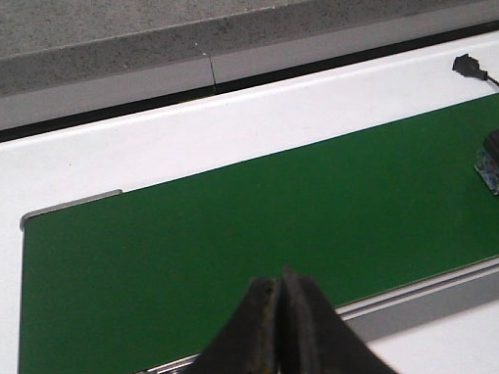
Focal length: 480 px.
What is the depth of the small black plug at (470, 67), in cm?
54.3
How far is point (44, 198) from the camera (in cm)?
47.4
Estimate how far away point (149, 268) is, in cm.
33.7
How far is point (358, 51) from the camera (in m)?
0.586
